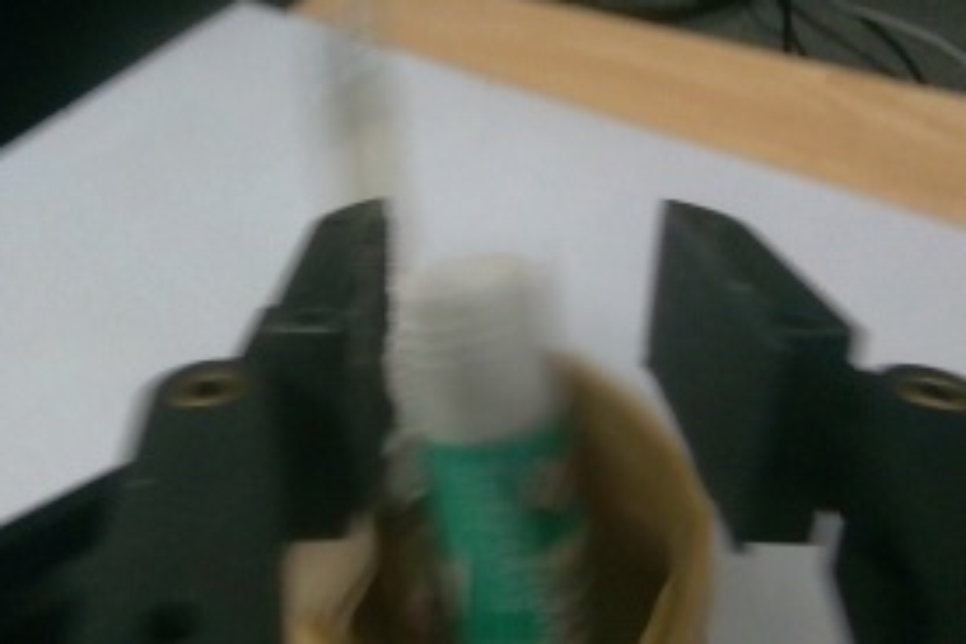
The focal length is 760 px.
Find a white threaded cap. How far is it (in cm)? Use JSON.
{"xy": [477, 390], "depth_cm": 12.4}
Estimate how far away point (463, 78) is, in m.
0.357
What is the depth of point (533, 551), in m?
0.123
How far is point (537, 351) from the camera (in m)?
0.125
